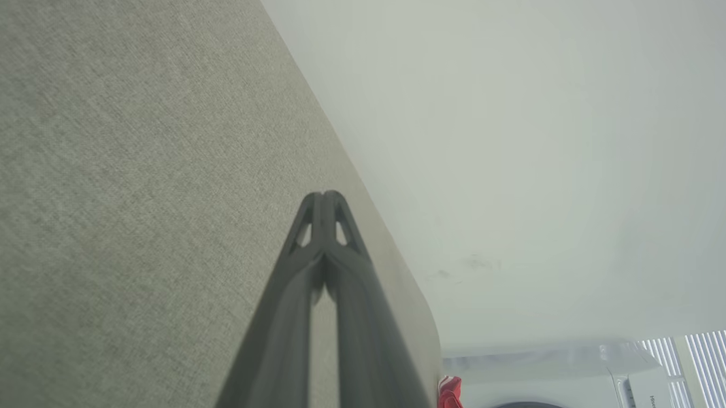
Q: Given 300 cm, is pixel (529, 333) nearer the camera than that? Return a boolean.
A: true
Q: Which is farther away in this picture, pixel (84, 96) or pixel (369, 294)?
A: pixel (84, 96)
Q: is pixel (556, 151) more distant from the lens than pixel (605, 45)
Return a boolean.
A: true
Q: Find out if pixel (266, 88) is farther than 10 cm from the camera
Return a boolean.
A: true
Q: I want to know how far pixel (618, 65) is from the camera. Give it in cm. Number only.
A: 58.7
